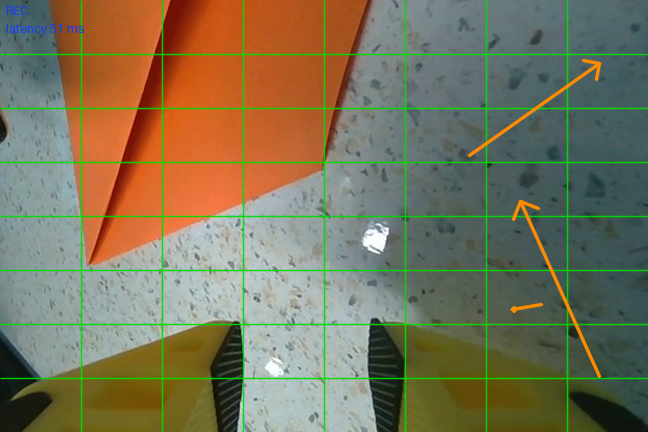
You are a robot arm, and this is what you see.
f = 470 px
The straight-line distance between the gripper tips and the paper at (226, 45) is 7 cm.
